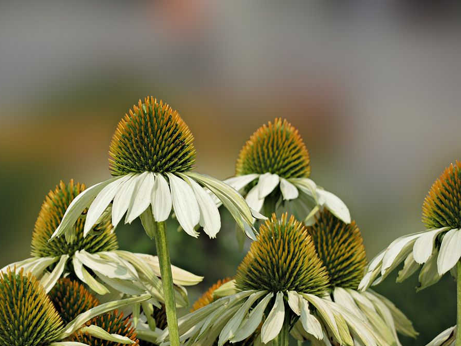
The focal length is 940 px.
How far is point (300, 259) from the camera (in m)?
0.385
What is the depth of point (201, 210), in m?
0.340
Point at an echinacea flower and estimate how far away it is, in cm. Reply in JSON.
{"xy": [87, 258], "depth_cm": 40.8}
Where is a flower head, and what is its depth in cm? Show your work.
Location: (157, 179)
Edge pixels: (80, 193), (243, 199)
Size in pixels = sqrt((243 - 80)^2 + (199 - 193)^2) = 163 px
Real size: about 6.2 cm
Distance = focal length * real size / size in pixels = 940 * 6.2 / 163 = 35.8 cm
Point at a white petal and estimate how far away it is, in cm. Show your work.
Location: (79, 206)
Edge pixels: (49, 239), (117, 176)
Size in pixels = sqrt((117 - 49)^2 + (239 - 176)^2) = 93 px
Real size: about 3.4 cm
Distance = focal length * real size / size in pixels = 940 * 3.4 / 93 = 34.4 cm
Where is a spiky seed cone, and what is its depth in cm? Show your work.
Location: (282, 260)
Edge pixels: (247, 254), (326, 269)
Size in pixels = sqrt((326 - 247)^2 + (269 - 254)^2) = 80 px
Real size: about 3.3 cm
Distance = focal length * real size / size in pixels = 940 * 3.3 / 80 = 38.8 cm
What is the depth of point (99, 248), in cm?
42.4
